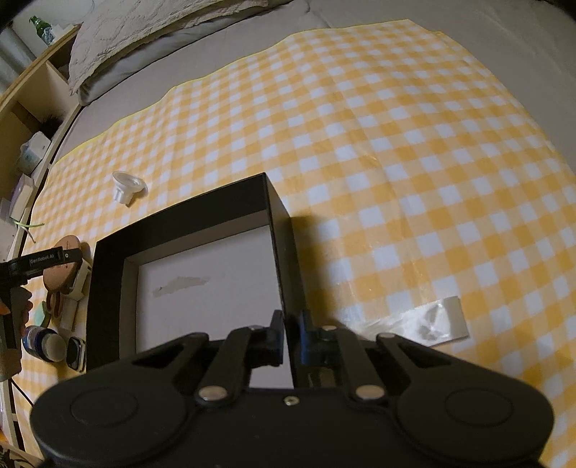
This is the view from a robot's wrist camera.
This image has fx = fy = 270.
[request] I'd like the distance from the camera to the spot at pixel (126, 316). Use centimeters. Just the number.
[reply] 24.5
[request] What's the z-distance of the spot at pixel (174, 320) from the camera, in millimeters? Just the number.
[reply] 243
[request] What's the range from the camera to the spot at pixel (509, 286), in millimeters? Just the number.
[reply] 167
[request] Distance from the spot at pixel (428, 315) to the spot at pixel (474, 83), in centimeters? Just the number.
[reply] 33.0
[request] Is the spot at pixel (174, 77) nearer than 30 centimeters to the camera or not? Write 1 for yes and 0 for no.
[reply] 0
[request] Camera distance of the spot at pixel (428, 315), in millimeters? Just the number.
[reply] 174
